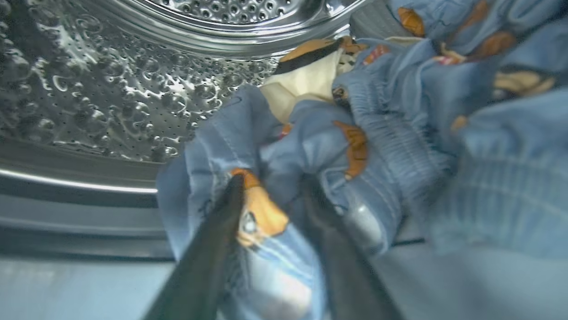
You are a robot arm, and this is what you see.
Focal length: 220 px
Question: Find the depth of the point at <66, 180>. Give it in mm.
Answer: 127 millimeters.

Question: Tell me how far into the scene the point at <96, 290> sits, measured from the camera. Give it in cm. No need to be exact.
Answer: 11 centimeters.

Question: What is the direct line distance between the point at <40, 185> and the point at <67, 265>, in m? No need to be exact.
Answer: 0.05 meters.

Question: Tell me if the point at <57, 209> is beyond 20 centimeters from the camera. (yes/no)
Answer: No.

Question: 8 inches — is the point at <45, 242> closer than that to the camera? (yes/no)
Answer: Yes.

